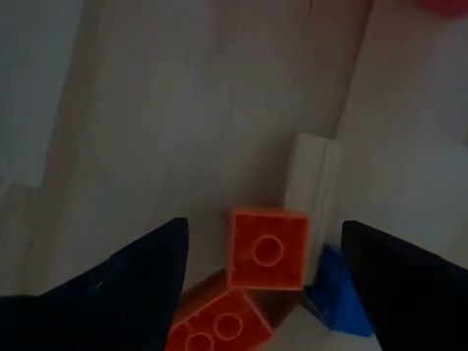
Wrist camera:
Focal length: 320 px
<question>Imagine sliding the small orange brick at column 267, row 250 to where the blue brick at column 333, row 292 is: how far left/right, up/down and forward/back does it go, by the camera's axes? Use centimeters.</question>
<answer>Right: 3.1 cm, down: 2.2 cm, forward: 1.3 cm</answer>
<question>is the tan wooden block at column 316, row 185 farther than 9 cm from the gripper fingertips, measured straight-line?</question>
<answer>No</answer>
